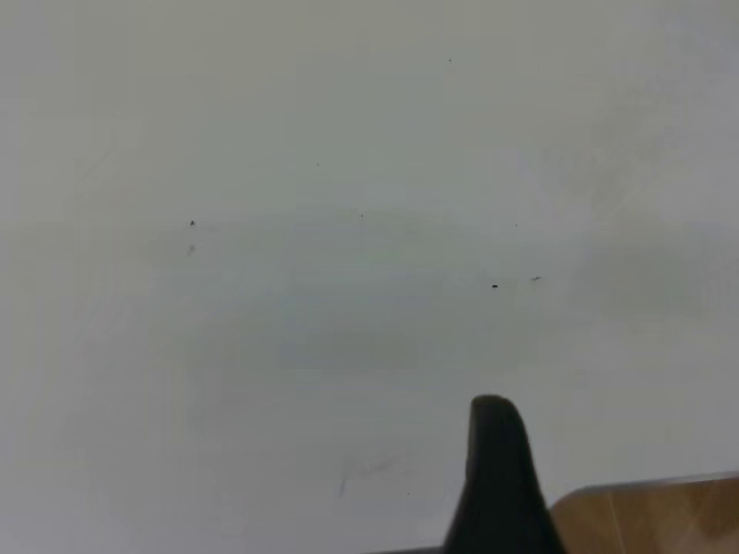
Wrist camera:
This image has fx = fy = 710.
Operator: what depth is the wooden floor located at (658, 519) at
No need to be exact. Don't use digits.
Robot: Forty-one centimetres
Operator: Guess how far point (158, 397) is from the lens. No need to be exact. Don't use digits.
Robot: Forty-three centimetres
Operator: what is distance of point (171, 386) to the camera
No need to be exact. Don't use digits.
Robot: Forty-four centimetres
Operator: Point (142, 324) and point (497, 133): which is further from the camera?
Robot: Point (497, 133)
